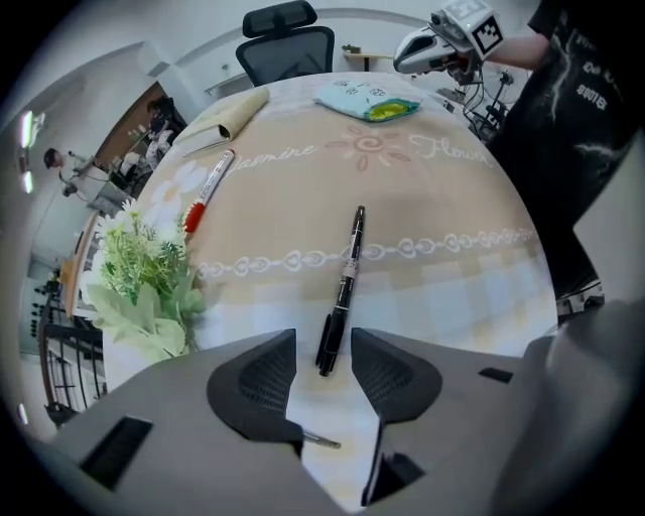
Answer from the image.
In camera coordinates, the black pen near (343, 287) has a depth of 12 cm.
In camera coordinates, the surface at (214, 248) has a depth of 15 cm.
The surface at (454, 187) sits 15 cm from the camera.
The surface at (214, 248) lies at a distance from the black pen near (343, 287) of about 15 cm.
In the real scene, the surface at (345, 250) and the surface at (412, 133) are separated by 24 cm, point to point.
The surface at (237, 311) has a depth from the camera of 13 cm.
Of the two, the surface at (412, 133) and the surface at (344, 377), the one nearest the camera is the surface at (344, 377).
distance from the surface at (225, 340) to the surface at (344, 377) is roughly 11 cm
